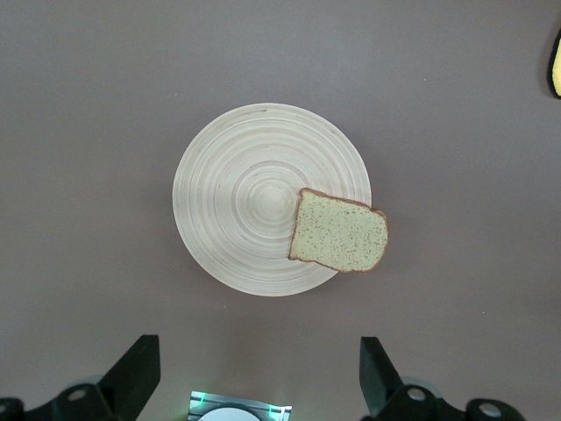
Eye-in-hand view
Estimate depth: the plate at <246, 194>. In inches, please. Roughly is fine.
21 inches
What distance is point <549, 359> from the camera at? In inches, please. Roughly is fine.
25 inches
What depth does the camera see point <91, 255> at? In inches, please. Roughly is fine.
23 inches
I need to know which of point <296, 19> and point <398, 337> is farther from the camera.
point <398, 337>
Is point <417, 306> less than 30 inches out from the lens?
yes
